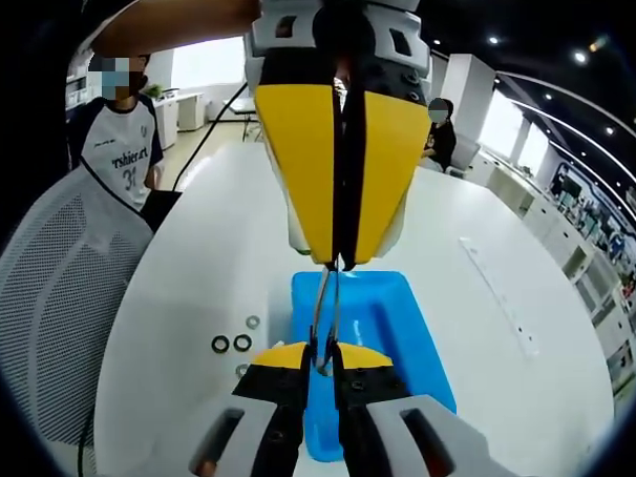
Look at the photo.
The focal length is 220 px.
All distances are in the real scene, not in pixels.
How far is the spot at pixel (161,350) located from the spot at pixel (487,130)?
5.05 m.
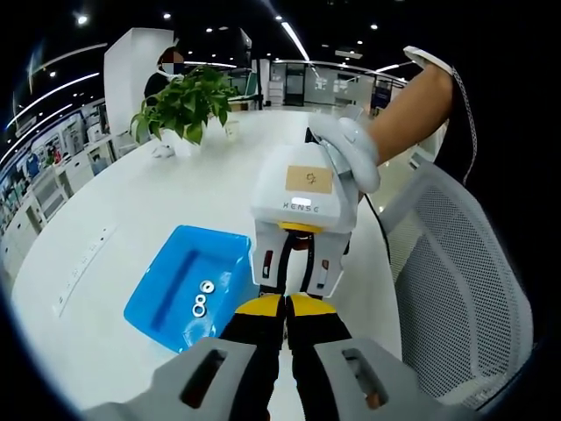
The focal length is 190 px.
How far is the spot at pixel (338,96) located from the spot at pixel (366,96)?
0.98 m.
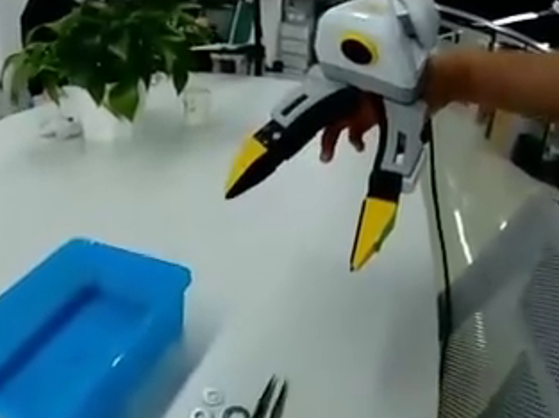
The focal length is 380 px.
How far is the spot at pixel (313,279) located from the spot at pixel (4,179)?
0.54 m.
